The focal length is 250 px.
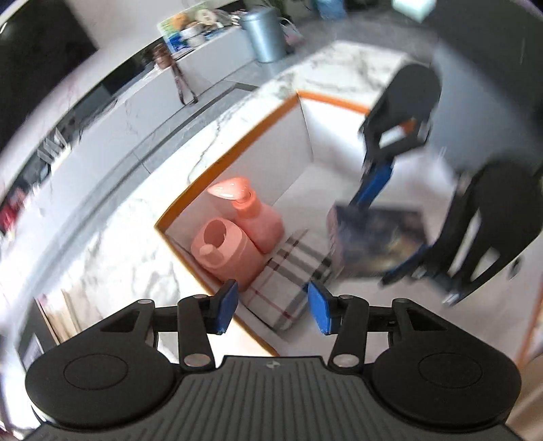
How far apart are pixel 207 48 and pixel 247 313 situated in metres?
1.637

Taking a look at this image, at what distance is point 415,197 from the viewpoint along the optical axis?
25.0 centimetres

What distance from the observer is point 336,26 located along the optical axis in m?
1.610

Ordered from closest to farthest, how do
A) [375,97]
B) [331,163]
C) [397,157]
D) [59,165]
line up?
[397,157], [331,163], [375,97], [59,165]

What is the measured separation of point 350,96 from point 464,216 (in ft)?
1.240

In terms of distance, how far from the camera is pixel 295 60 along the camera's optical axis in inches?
53.30

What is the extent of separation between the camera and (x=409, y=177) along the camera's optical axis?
0.232 metres

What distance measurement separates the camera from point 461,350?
51 millimetres

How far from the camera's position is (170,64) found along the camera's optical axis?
120.5 cm

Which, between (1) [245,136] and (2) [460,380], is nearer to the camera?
(2) [460,380]

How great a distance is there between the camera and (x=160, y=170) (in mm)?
441

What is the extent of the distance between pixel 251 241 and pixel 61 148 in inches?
63.37

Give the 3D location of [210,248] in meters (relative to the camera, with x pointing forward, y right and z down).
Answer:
(0.203, -0.050, 0.017)

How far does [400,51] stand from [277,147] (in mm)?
1576

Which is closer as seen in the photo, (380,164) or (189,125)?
(380,164)

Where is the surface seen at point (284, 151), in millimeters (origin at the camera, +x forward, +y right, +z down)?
(279, 14, -85)

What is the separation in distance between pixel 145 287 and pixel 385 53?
691 millimetres

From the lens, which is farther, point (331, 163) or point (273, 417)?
point (331, 163)

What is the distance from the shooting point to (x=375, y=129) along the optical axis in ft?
0.521

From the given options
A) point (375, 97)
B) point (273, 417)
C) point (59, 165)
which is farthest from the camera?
point (59, 165)

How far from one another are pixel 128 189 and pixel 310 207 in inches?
45.39

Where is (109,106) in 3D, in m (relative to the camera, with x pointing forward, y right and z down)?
(1.198, -0.998, -0.742)

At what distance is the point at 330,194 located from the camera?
29.8 centimetres
